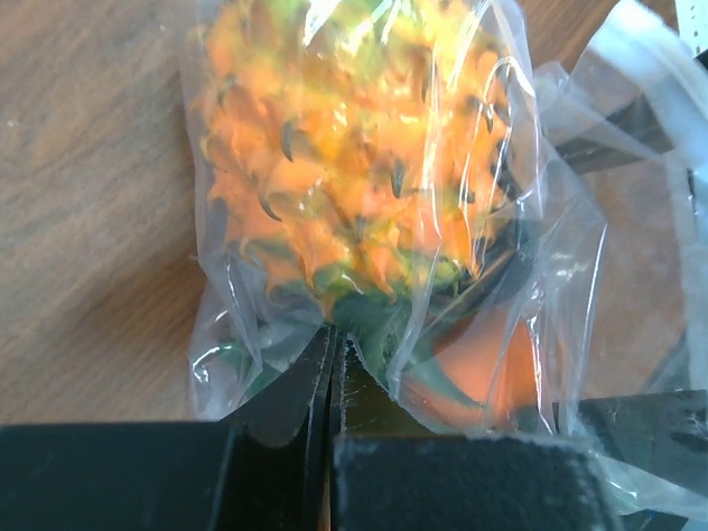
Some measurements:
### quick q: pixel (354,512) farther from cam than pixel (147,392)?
No.

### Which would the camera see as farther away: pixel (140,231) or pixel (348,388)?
My answer is pixel (140,231).

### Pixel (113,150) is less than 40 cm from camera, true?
Yes.

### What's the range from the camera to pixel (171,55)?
Its depth is about 17.3 cm.

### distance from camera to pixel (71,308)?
About 17.4 cm.

